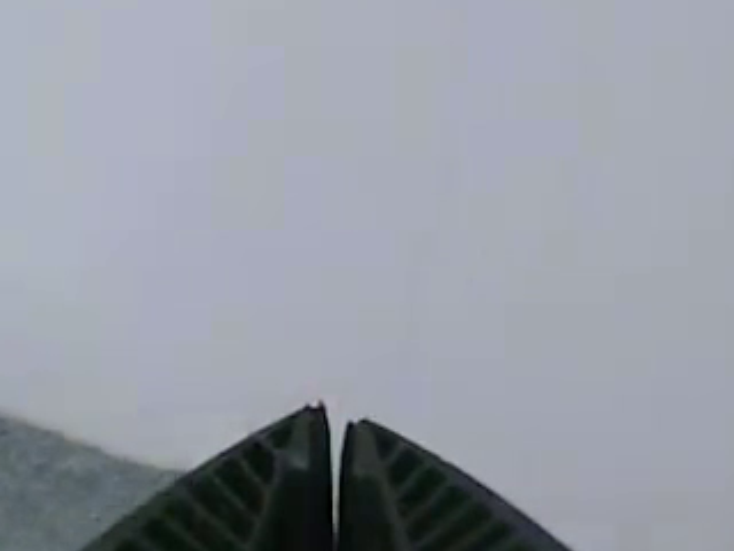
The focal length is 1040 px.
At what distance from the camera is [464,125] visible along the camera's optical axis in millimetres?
407

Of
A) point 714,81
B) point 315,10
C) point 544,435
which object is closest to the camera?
point 714,81

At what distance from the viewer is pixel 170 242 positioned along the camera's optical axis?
1.643 ft

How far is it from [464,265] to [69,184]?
0.201 m

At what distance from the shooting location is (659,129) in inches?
14.72

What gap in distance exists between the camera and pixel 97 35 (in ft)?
1.496

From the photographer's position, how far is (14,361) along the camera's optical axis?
1.941 ft

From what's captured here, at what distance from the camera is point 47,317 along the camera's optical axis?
563 millimetres

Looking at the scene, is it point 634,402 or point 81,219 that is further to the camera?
point 81,219

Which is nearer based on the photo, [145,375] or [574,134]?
[574,134]

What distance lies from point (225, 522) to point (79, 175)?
422 millimetres

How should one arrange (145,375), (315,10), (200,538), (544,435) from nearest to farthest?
(200,538) < (315,10) < (544,435) < (145,375)

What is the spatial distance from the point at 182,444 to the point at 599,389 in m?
0.242

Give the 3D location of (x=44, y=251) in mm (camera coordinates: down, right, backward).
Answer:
(-13, -165, -537)

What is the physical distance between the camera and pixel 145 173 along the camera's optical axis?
486 mm

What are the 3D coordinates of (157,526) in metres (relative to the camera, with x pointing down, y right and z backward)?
(0.024, -0.020, -0.103)

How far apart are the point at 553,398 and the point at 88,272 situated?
0.242m

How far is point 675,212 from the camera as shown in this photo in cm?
38.7

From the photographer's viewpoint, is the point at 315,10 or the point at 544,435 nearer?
the point at 315,10

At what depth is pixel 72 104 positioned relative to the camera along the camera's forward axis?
0.481m

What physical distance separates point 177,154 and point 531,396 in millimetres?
192

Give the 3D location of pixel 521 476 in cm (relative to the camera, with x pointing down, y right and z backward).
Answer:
(9.3, 7.2, -49.0)

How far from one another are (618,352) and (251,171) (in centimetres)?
17.6
